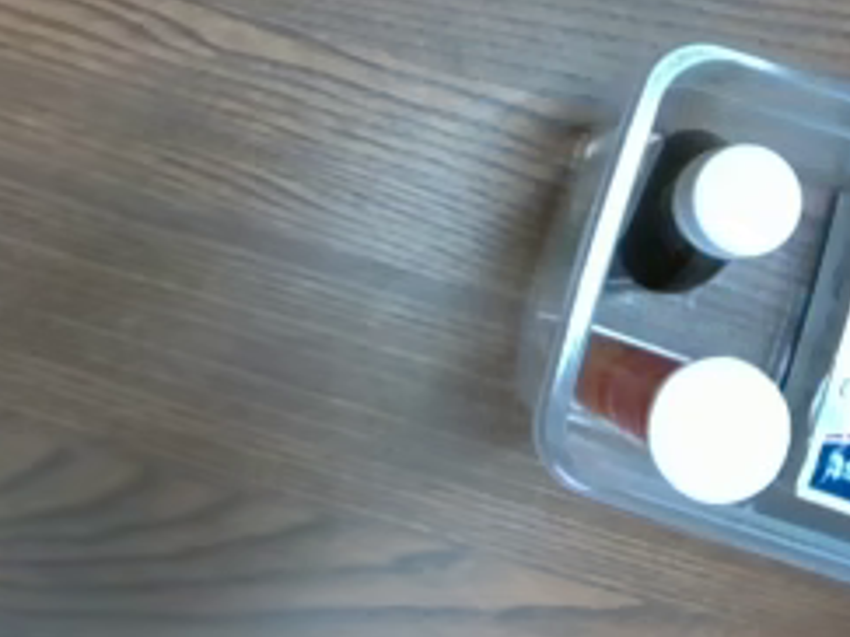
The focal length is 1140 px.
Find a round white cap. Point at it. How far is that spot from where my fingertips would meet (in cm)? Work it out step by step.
Where the fingertips would meet: pixel (361, 573), depth ~ 9.5 cm
Round white cap: pixel (722, 432), depth ~ 27.1 cm
Ahead = object depth - fingertip depth = 27.1 - 9.5 = 17.6 cm
Right of the fingertips ~ 8.4 cm
Down from the fingertips ~ 2.8 cm
Distance = sqrt(ahead**2 + right**2 + down**2) = sqrt(17.6**2 + 8.4**2 + 2.8**2) = 19.7 cm
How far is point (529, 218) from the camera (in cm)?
41.3
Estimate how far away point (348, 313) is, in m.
0.406
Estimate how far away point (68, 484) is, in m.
0.394
